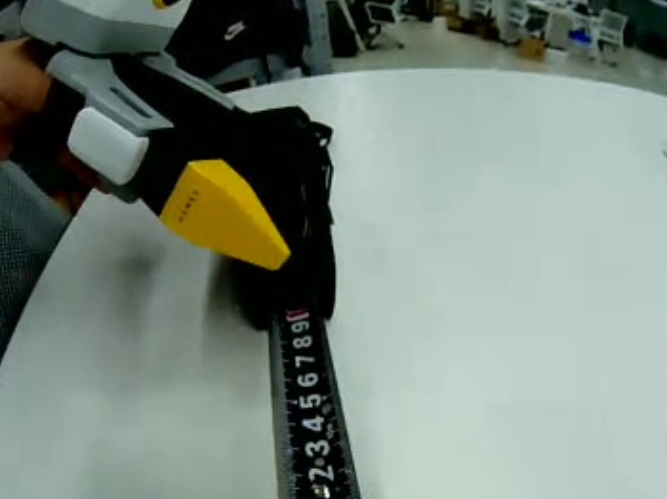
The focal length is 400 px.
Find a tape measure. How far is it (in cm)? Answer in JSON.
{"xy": [319, 486], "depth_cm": 11.6}
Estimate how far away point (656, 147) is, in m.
0.319
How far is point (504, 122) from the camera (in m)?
0.335
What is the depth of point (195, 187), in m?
0.138
